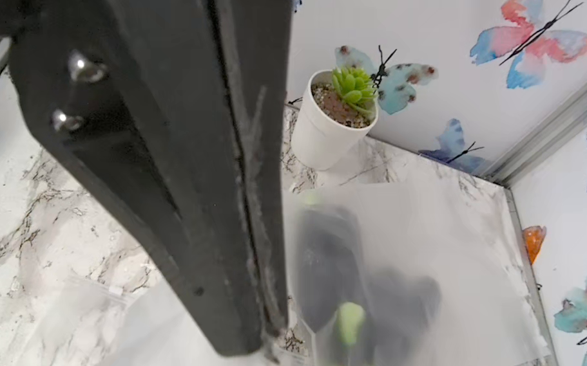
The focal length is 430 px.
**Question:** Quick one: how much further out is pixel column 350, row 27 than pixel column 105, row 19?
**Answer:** approx. 54.3 cm

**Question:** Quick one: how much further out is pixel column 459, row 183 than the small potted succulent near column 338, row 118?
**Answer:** approx. 15.0 cm

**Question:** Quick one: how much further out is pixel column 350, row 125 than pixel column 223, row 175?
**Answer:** approx. 44.8 cm

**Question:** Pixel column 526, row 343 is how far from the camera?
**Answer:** approx. 53.8 cm

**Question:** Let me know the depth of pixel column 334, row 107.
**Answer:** approx. 51.9 cm

